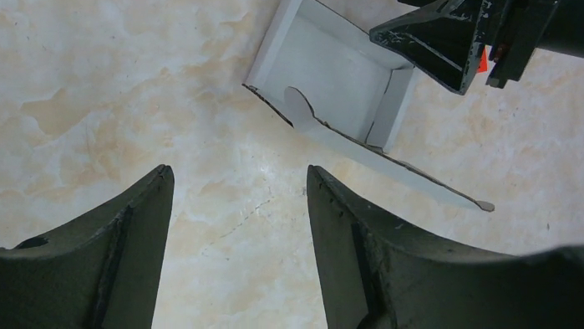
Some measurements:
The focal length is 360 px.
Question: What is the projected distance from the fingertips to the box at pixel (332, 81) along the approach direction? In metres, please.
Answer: Roughly 0.148 m.

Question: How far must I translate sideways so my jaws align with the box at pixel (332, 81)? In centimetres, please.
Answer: Probably 8.0 cm right.

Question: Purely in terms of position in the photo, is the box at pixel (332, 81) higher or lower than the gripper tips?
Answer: The box at pixel (332, 81) is higher in the photo.

